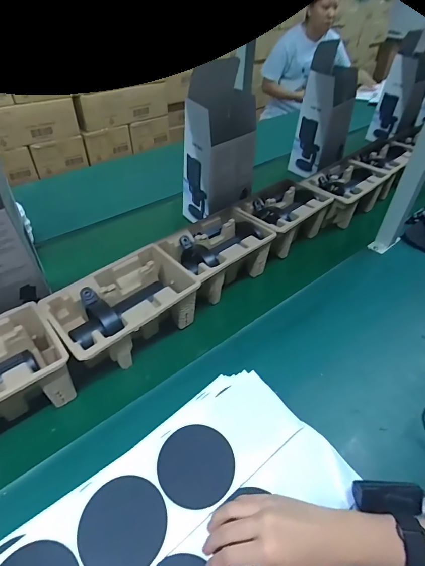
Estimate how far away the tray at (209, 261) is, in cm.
70.5
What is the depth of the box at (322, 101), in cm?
107.6
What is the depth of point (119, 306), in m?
0.531
